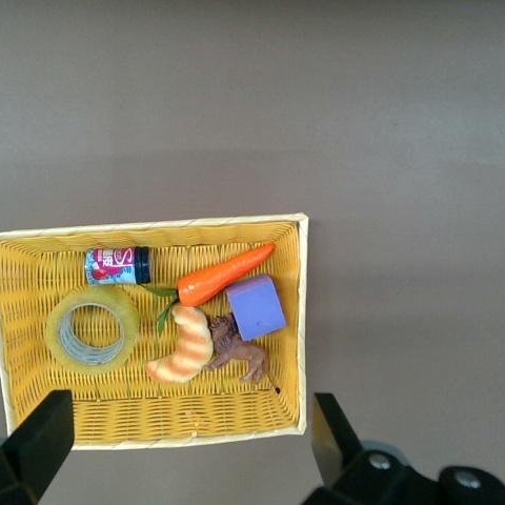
Q1. From the camera's view, which side of the tape faces away from the croissant, right or left, so a sideways reach there won't hit the croissant?
A1. left

Q2. To slide the purple block near (253, 297) horizontally in the image until it touches the tape, which way does the purple block near (253, 297) move, left or right?
A2. left

Q3. Dragging the yellow basket near (123, 410) to the right in the image: toward the centre or away from the centre?
A3. toward the centre

